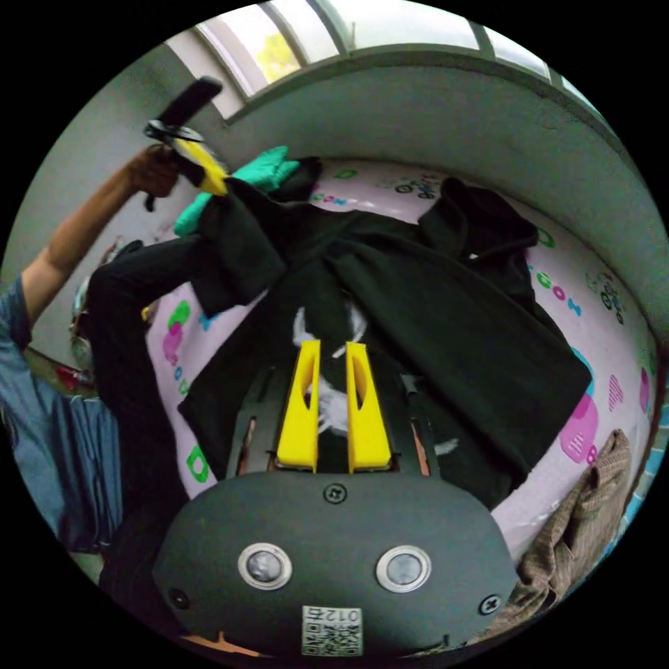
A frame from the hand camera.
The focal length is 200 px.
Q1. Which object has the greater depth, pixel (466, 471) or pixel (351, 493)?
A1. Pixel (466, 471) is more distant.

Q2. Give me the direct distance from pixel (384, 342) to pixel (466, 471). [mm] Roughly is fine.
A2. My estimate is 228 millimeters.

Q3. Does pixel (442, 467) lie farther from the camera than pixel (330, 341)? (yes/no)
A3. no

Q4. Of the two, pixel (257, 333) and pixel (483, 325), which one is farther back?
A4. That's pixel (257, 333).

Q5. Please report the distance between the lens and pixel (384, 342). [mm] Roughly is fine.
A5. The camera is 297 millimeters from pixel (384, 342).

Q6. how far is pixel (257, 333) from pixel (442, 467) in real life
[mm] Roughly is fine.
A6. Around 390 millimeters.

